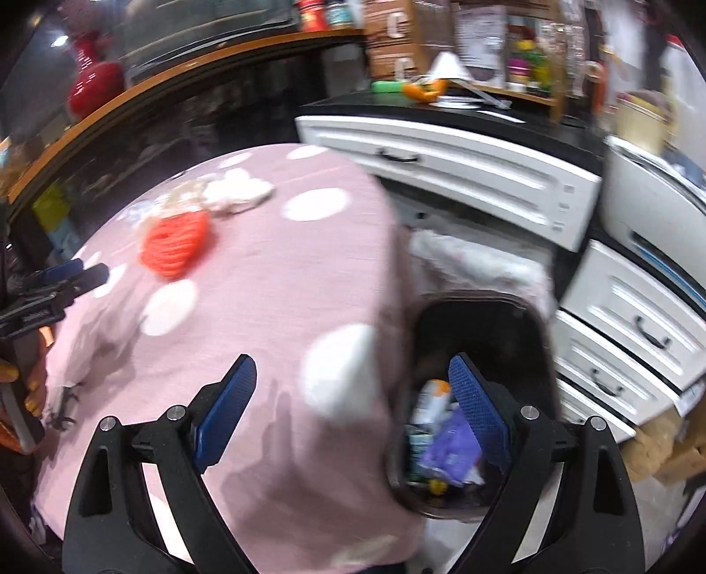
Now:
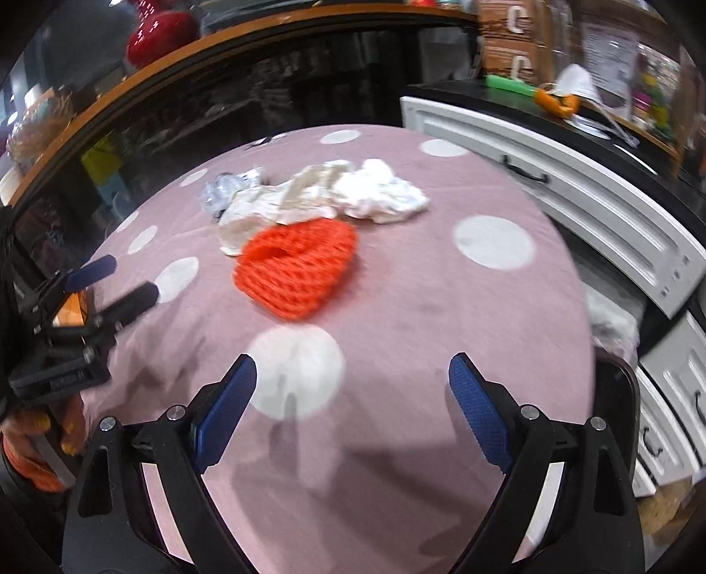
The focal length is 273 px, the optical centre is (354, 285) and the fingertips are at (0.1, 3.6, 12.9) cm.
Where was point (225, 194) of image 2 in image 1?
[143, 214]
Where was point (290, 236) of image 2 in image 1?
[169, 225]
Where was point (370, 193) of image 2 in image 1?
[229, 192]
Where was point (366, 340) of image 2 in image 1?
[209, 279]
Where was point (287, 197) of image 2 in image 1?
[168, 201]
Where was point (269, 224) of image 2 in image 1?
[157, 220]
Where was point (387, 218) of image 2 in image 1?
[241, 207]
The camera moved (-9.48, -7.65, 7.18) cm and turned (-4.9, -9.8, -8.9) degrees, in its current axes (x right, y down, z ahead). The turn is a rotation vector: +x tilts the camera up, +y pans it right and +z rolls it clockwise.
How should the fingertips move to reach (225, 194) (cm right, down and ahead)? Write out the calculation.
In image 1: (143, 214)
Lens distortion: too large to triangulate
Estimated depth ≈ 27.3 cm
Right of the camera ≈ -14.7 cm
Down from the camera ≈ -10.4 cm
From the fingertips = (right, down, depth) − fingertips = (-14.7, -10.4, 27.3) − (0.1, 3.6, 12.9) = (-14.8, -14.0, 14.4) cm
Between the fingers? no
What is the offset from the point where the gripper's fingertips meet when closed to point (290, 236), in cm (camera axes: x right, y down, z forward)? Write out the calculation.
In image 1: (169, 225)
Lens distortion: too large to triangulate
Estimated depth ≈ 17.9 cm
Right of the camera = (x − centre x) × depth / focal length = (290 − 354) × 17.9 / 273 = -4.2 cm
Down from the camera = (y − centre y) × depth / focal length = (236 − 285) × 17.9 / 273 = -3.2 cm
From the fingertips = (right, down, depth) − fingertips = (-4.2, -3.2, 17.9) − (0.1, 3.6, 12.9) = (-4.3, -6.8, 5.0) cm
Between the fingers? no
